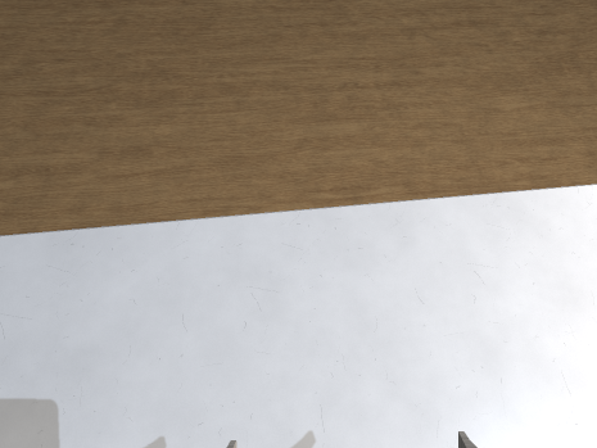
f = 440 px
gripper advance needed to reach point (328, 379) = 0.119 m
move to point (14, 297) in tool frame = left: 0.232 m, up: 0.020 m and forward: 0.141 m
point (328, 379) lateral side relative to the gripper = left
